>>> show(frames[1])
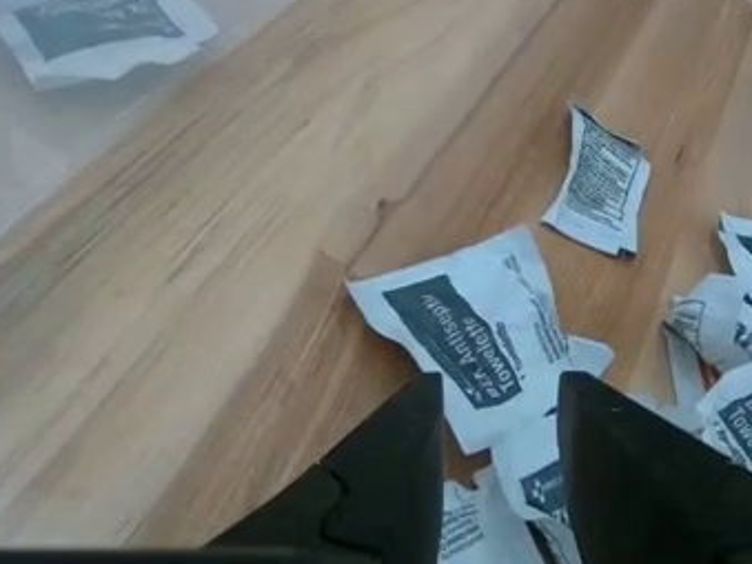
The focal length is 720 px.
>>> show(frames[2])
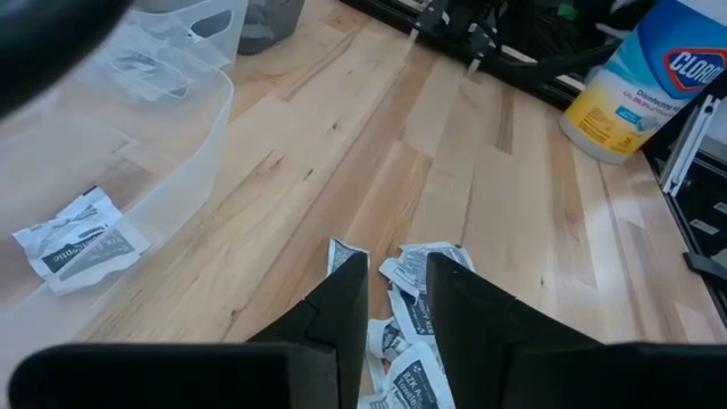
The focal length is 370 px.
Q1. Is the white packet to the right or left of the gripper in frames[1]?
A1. right

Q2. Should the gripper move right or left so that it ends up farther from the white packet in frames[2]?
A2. right

